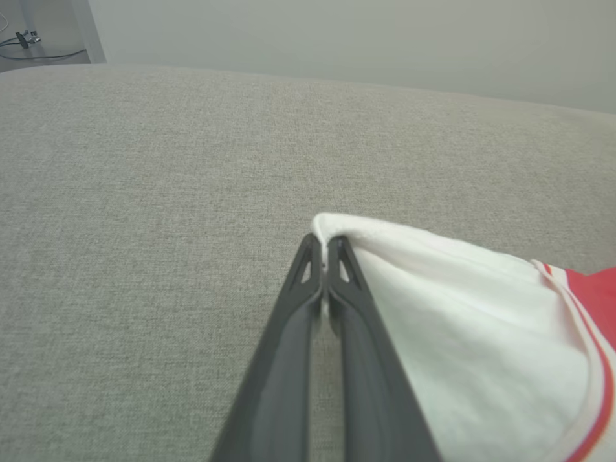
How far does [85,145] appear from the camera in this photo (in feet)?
0.747

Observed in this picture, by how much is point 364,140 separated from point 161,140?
0.535ft

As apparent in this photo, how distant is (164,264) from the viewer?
17.3 cm

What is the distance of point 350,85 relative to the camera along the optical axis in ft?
1.176

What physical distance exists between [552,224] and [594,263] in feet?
0.120

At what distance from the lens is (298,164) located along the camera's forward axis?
0.771ft

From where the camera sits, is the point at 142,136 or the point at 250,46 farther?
the point at 250,46

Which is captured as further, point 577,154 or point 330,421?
point 577,154

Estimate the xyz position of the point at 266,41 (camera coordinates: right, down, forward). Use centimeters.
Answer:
(-7.1, -33.3, 53.7)

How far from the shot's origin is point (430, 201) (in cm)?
22.4

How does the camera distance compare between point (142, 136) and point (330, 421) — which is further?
point (142, 136)

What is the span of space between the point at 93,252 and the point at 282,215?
0.354ft

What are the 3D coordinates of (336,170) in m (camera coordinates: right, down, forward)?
(0.021, -0.046, 0.234)

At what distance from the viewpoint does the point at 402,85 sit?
1.958 ft

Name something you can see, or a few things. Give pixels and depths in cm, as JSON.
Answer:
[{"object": "pale wall", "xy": [384, 37], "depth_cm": 53.5}]

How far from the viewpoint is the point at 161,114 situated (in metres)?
0.262

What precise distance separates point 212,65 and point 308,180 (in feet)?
1.545

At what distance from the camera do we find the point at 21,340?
14.3 cm
